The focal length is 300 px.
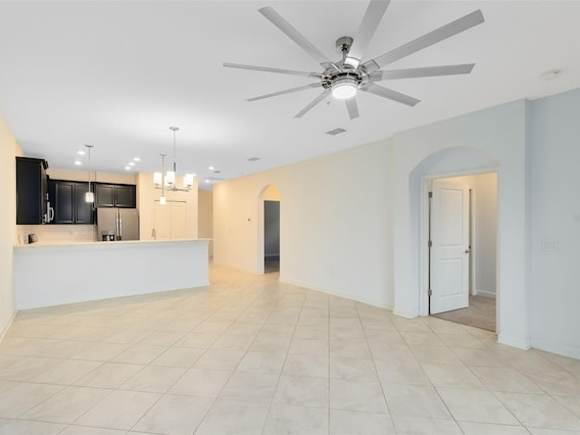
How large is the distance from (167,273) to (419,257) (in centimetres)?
469

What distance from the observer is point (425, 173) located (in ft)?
14.9

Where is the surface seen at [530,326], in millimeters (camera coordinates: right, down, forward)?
(2656, 1204, 3411)

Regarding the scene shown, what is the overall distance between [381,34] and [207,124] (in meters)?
2.54

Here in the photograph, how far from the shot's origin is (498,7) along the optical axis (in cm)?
192

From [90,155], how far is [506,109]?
6762 mm

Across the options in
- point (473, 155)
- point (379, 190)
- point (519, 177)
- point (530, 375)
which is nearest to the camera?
point (530, 375)

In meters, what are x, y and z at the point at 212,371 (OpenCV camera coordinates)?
(-0.72, 1.43, 2.80)

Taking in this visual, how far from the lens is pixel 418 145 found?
429 centimetres

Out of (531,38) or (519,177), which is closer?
(531,38)

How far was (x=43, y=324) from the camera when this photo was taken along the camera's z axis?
13.2ft

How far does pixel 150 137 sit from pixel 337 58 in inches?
130

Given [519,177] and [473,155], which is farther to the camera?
[473,155]

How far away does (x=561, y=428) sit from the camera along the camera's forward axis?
2093 millimetres

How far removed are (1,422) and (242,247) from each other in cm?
654

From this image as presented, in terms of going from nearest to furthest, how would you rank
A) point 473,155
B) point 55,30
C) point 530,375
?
point 55,30 < point 530,375 < point 473,155

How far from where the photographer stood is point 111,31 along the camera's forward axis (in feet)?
6.80

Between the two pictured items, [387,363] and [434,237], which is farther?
[434,237]

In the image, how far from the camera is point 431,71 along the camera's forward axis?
195 centimetres

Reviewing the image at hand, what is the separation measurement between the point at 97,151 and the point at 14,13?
13.3ft

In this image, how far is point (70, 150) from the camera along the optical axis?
17.9ft

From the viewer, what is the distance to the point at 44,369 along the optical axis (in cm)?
279

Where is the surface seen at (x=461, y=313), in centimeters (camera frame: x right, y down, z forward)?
(258, 146, 464)
